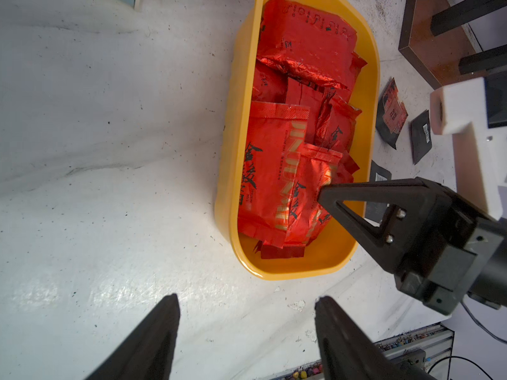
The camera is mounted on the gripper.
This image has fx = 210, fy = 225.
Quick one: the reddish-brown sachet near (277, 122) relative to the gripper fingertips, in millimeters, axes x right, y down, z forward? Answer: (22, -100, 79)
